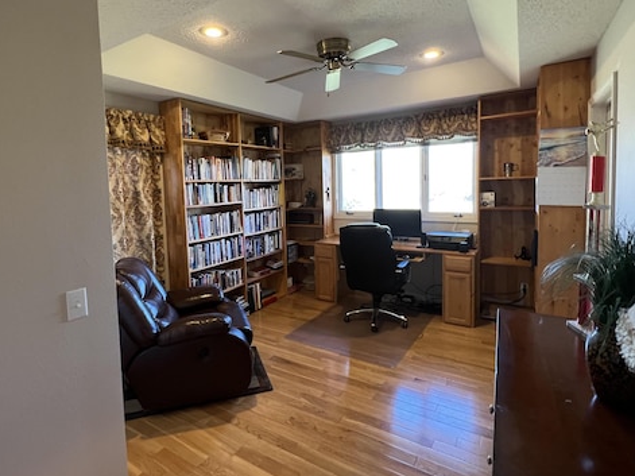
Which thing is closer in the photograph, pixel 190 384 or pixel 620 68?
pixel 620 68

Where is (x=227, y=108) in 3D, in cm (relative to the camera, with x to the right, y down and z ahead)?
(-95, -135, 345)

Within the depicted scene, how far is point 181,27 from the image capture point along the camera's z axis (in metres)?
2.24

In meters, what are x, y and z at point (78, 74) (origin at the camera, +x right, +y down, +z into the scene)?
(-0.87, -0.60, 1.16)

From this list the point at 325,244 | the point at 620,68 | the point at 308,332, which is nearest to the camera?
the point at 620,68

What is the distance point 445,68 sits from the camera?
333 cm

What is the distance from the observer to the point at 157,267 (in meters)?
3.32

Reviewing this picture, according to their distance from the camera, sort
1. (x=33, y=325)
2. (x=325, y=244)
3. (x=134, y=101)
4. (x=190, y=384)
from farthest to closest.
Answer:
(x=325, y=244) → (x=134, y=101) → (x=190, y=384) → (x=33, y=325)

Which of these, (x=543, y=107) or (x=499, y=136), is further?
(x=499, y=136)

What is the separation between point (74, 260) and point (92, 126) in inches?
19.9

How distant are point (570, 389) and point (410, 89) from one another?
122 inches

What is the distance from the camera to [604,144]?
89.5 inches

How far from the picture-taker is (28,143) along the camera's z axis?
1.06 meters

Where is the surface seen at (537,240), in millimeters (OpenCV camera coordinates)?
(1792, 1, 3037)

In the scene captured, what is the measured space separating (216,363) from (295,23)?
2338 mm

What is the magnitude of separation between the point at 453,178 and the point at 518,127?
2.60 ft

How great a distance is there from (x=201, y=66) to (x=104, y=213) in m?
2.10

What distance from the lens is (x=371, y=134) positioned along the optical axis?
14.0 ft

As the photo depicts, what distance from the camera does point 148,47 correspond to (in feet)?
7.94

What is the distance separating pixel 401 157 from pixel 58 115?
374 cm

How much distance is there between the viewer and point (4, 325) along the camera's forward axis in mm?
1068

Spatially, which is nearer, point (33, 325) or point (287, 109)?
point (33, 325)

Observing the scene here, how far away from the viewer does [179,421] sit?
224cm
